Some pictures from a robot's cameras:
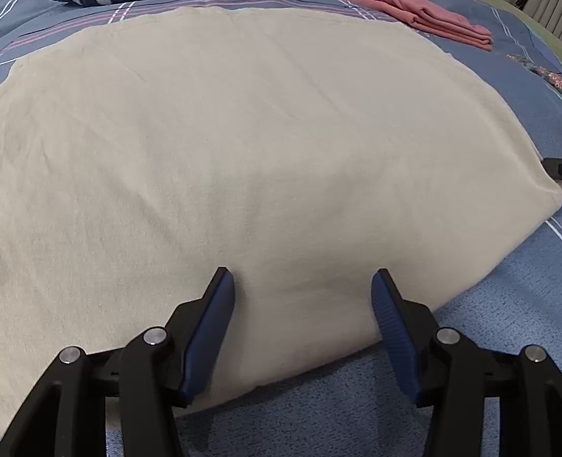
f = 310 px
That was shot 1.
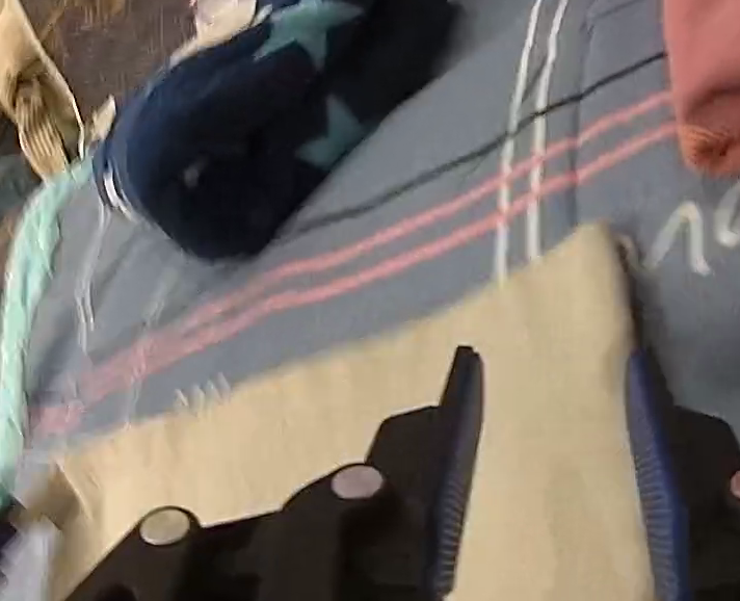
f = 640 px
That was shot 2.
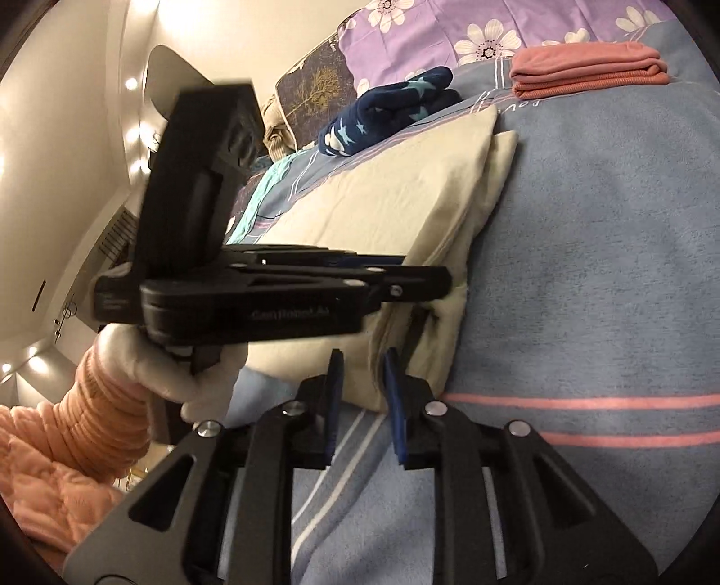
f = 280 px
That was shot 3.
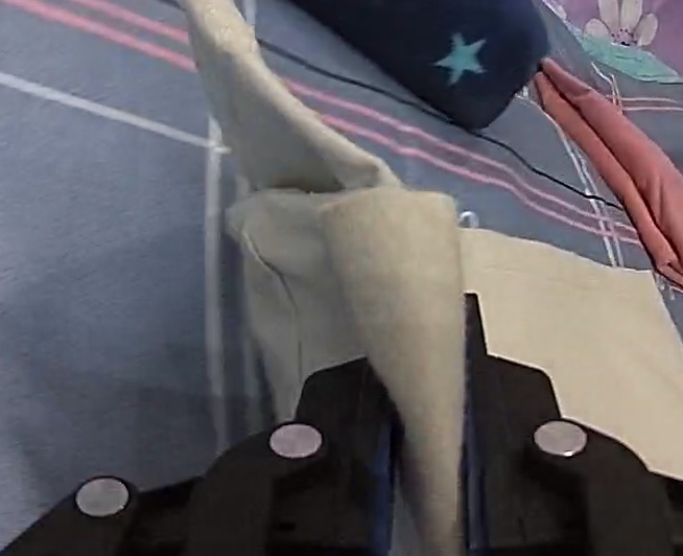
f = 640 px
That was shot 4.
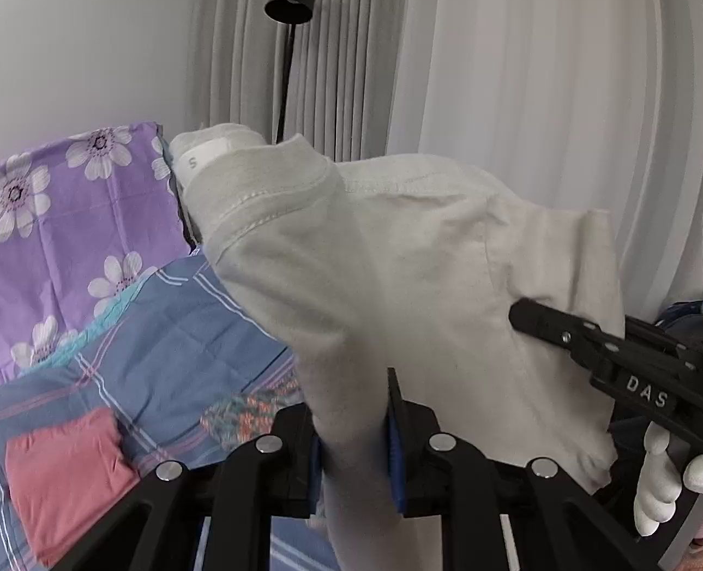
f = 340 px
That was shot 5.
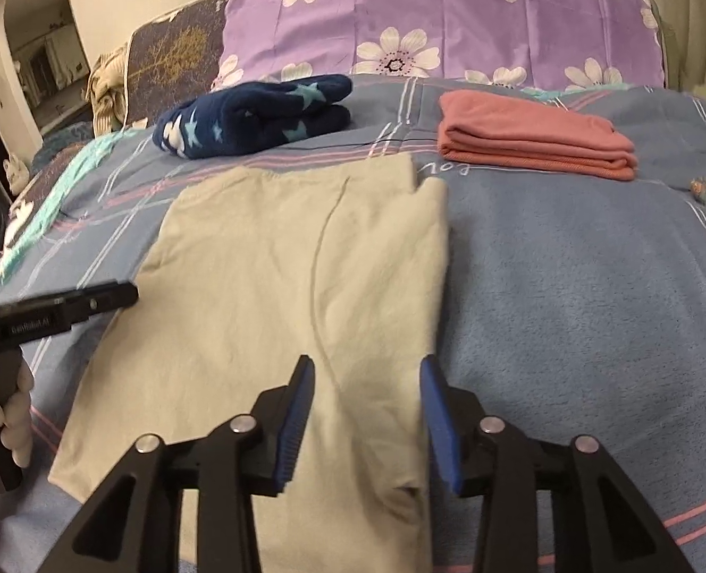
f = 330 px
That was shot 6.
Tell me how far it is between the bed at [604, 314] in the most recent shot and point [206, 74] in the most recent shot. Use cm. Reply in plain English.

Measured in 3D, the distance from the bed at [604, 314] in the most recent shot to point [206, 74] in the most recent shot is 123.0 centimeters.

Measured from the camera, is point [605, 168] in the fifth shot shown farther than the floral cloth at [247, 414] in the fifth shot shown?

yes

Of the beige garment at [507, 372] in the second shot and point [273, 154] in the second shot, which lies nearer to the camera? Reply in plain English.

When the beige garment at [507, 372] in the second shot and point [273, 154] in the second shot are compared by distance to the camera, the closer is the beige garment at [507, 372] in the second shot.

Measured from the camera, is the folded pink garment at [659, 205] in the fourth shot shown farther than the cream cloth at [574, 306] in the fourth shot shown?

yes

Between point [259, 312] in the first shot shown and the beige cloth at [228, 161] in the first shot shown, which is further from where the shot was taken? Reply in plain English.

Of the beige cloth at [228, 161] in the first shot shown and point [259, 312] in the first shot shown, the more distant from the viewpoint is the beige cloth at [228, 161] in the first shot shown.

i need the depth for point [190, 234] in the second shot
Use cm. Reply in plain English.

Point [190, 234] in the second shot sits 30.6 centimeters from the camera.

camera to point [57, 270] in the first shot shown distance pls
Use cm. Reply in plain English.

The distance between the lens and point [57, 270] in the first shot shown is 9.8 centimeters.

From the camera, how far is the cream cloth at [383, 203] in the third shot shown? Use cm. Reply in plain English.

The camera depth at the cream cloth at [383, 203] in the third shot shown is 26.6 centimeters.

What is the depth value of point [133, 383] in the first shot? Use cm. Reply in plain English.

In camera coordinates, point [133, 383] in the first shot has a depth of 6.0 centimeters.

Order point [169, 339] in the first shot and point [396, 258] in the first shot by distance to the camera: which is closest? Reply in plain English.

Comparing point [169, 339] in the first shot and point [396, 258] in the first shot, the smaller distance from the camera belongs to point [169, 339] in the first shot.

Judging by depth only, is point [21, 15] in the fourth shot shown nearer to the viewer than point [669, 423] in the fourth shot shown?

yes

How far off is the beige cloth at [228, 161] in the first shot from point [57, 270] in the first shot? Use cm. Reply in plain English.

The straight-line distance between point [57, 270] in the first shot and the beige cloth at [228, 161] in the first shot is 8.9 centimeters.

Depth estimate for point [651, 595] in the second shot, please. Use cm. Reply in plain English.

The camera's distance to point [651, 595] in the second shot comes out to 11.1 centimeters.

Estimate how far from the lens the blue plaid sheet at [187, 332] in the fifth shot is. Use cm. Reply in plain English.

Measured from the camera, the blue plaid sheet at [187, 332] in the fifth shot is 57.2 centimeters away.

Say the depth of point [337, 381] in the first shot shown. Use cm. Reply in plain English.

The distance between the lens and point [337, 381] in the first shot shown is 10.0 centimeters.

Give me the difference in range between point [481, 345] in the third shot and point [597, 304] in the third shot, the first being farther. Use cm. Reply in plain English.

The front-to-back separation from point [597, 304] in the third shot back to point [481, 345] in the third shot is 3.5 centimeters.

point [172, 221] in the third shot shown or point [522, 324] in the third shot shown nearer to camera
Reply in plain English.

In the comparison between point [172, 221] in the third shot shown and point [522, 324] in the third shot shown, the closer to the camera is point [172, 221] in the third shot shown.

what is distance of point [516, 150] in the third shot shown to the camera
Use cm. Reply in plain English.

From where the picture was taken, point [516, 150] in the third shot shown is about 18.0 centimeters away.

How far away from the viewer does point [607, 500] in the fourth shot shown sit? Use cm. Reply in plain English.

Looking through the camera, point [607, 500] in the fourth shot shown is about 6.5 centimeters away.

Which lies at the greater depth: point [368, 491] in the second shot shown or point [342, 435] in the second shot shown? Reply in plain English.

Between point [368, 491] in the second shot shown and point [342, 435] in the second shot shown, the one lying at greater depth is point [342, 435] in the second shot shown.

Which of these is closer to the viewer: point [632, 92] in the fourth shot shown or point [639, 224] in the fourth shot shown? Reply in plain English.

Measured from the camera, the closer of point [632, 92] in the fourth shot shown and point [639, 224] in the fourth shot shown is point [639, 224] in the fourth shot shown.

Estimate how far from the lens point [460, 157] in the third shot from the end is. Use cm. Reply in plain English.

By my estimate, point [460, 157] in the third shot from the end is 35.5 centimeters from the camera.

